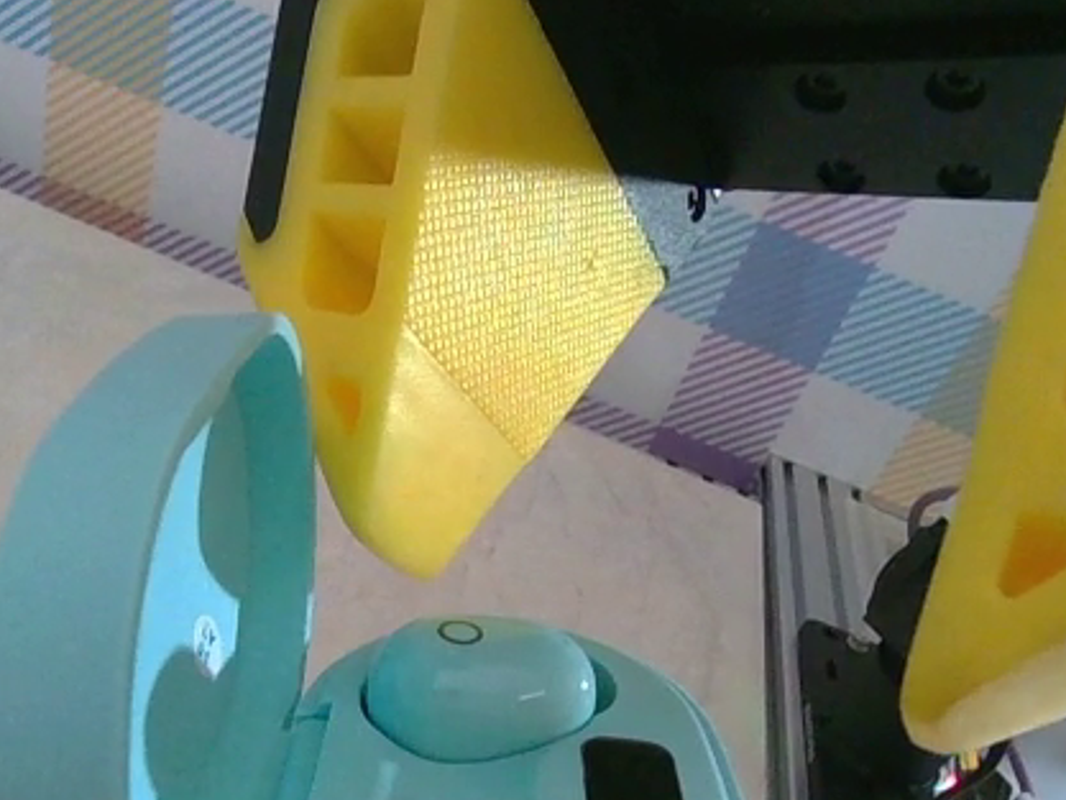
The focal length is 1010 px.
Input: Give me a length estimate for the earbud. Tell me briefly.
Output: Looks like 0.020 m.
Input: Distance between the earbud at (461, 688) and the lid at (126, 489) please
Answer in a sentence.
Output: It's about 0.038 m.
Input: The earbud or the lid, farther from camera? Tell me briefly.
Output: The earbud.
